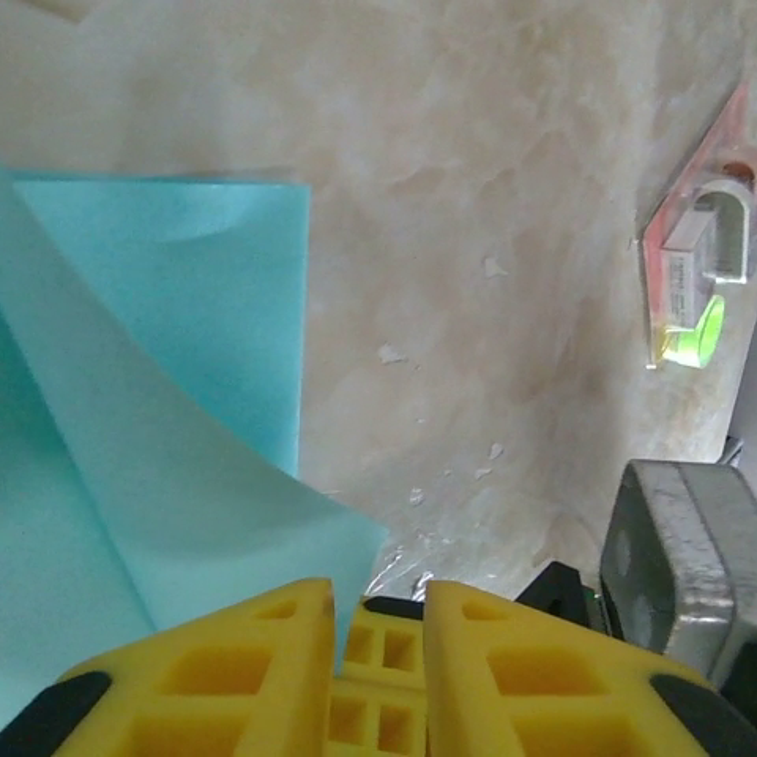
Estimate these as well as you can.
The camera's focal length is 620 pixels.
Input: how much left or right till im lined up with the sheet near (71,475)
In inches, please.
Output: Just about 2.2 inches left.
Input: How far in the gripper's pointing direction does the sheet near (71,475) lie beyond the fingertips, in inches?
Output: Close to 1.0 inches.
